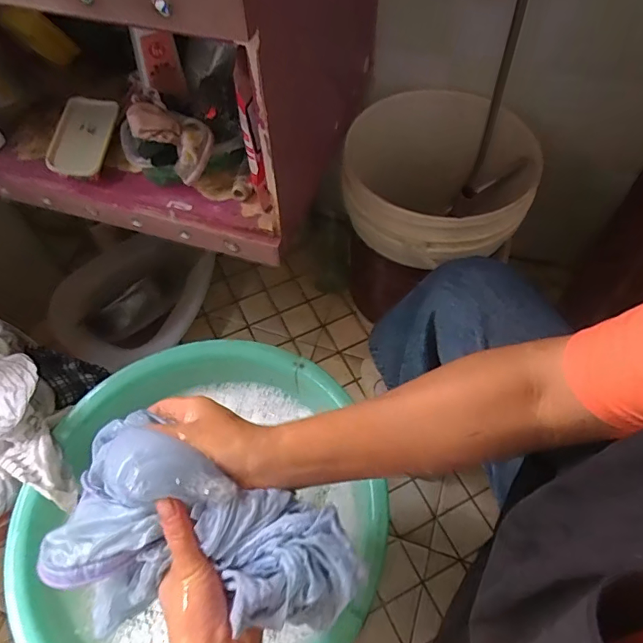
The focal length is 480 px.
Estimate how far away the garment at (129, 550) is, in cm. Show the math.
Endpoints: (80, 476), (342, 611)
True size ≈ 19.9 cm
Size in pixels = √((342 − 80)² + (611 − 476)²) = 295 px
Distance from the camera = focal length × true size / size in pixels = 480 × 19.9 / 295 = 32.4 cm
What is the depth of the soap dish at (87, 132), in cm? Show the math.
Endpoints: (93, 98), (68, 176)
True size ≈ 11.1 cm
Size in pixels = √((93 − 68)² + (176 − 98)²) = 82 px
Distance from the camera = focal length × true size / size in pixels = 480 × 11.1 / 82 = 65.0 cm
